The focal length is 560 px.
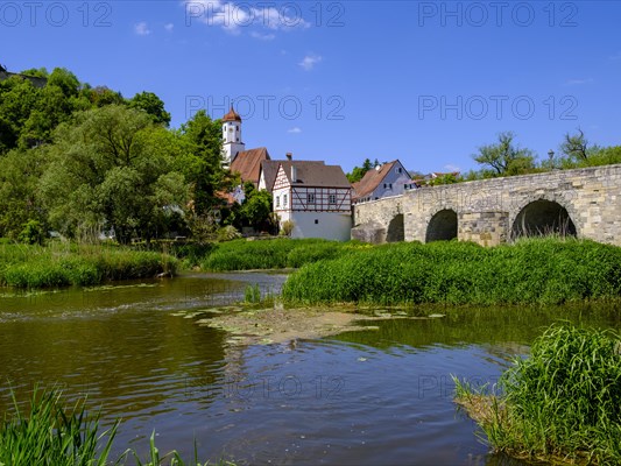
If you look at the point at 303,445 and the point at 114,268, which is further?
the point at 114,268

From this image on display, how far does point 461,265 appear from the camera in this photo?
48.7 feet

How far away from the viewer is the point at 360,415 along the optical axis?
6.07 metres

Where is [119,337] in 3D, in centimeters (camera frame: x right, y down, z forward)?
(-371, 202, 1083)

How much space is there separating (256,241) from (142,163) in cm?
839

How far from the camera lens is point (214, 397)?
6740 mm

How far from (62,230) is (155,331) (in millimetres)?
24774

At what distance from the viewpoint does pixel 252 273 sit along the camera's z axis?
92.2ft

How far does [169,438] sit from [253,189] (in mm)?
51294

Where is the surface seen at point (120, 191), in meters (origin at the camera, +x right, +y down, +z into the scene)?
(-10.63, -2.31, 31.25)

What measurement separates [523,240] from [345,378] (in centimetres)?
1120

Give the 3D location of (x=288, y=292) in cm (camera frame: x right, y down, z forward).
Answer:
(-60, 161, 1507)

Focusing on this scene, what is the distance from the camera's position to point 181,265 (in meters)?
31.1

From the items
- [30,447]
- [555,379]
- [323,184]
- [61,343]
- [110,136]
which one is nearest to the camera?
[30,447]

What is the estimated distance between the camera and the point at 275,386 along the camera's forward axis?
7.21 meters

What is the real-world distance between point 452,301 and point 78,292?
12.6 m

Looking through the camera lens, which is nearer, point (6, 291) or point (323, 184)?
point (6, 291)

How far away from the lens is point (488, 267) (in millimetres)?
14586

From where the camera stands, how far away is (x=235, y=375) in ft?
25.5

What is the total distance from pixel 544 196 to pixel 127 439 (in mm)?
24660

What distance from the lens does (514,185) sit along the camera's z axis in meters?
27.9

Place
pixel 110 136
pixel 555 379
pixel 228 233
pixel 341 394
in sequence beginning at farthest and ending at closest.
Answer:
pixel 228 233
pixel 110 136
pixel 341 394
pixel 555 379
